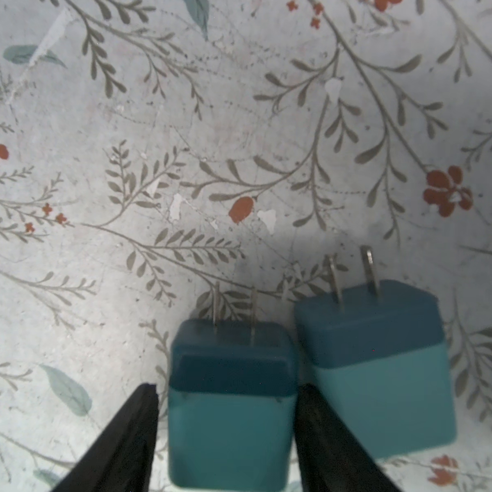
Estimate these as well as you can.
<question>Give the sideways, vertical and forward/back distances from the fingertips to the turquoise plug near (x=372, y=339). Reply in plain English.</question>
<answer>The turquoise plug near (x=372, y=339) is 0.043m right, 0.025m up and 0.001m forward.</answer>
